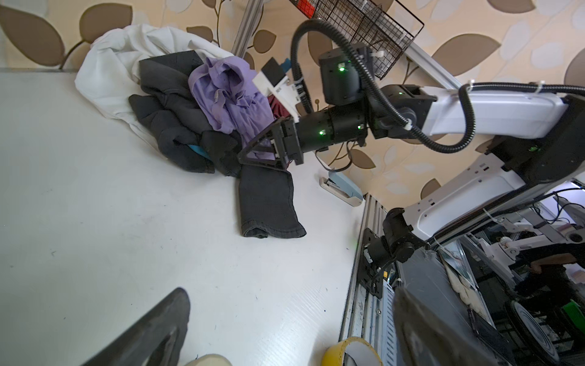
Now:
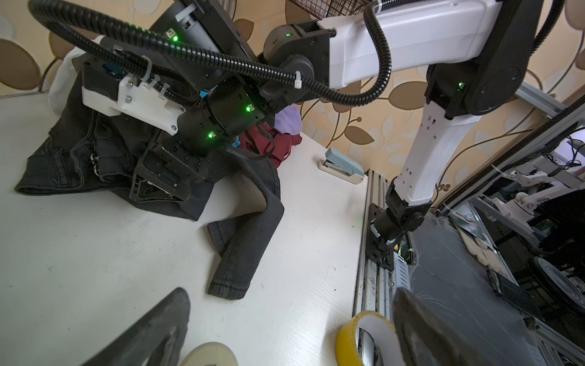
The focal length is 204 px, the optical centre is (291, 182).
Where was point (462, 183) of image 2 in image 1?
[453, 221]
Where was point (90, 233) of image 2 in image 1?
[96, 222]
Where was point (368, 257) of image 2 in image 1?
[359, 281]
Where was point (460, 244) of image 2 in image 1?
[445, 279]
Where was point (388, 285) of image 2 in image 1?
[375, 312]
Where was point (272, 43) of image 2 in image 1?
moved
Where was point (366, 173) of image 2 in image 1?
[364, 197]
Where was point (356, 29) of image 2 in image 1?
moved
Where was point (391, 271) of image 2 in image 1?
[379, 299]
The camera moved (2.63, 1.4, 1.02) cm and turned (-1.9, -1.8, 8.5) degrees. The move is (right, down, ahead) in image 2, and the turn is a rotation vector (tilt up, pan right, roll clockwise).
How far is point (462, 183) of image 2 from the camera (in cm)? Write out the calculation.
Same point in image 1: (453, 221)
Lens distortion: small
Corrected for the turn = (453, 221) rotated by (1.9, 1.8, -8.5) degrees = (467, 190)
Shift in y = 190 − 183 = 7 px, too small to triangulate
Depth ≈ 68.5 cm
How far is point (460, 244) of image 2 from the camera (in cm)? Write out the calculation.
Same point in image 1: (445, 279)
Lens distortion: small
Corrected for the turn = (445, 279) rotated by (1.9, 1.8, -8.5) degrees = (466, 249)
Shift in x = 466 − 460 = 6 px, too small to triangulate
Depth ≈ 68.6 cm
